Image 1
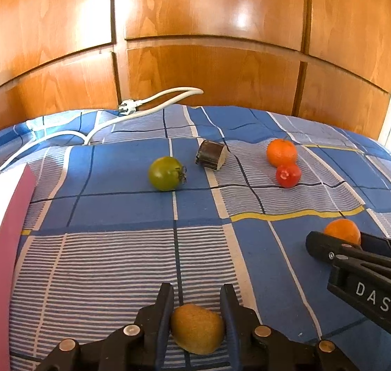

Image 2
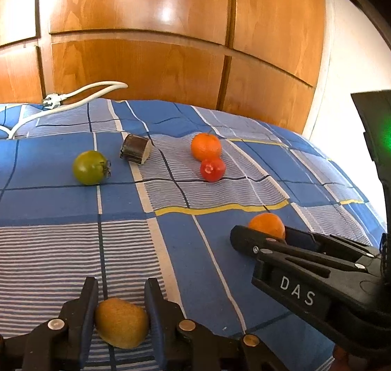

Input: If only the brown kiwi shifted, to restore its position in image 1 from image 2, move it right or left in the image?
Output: right
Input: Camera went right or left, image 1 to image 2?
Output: right
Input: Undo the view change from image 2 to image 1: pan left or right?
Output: right
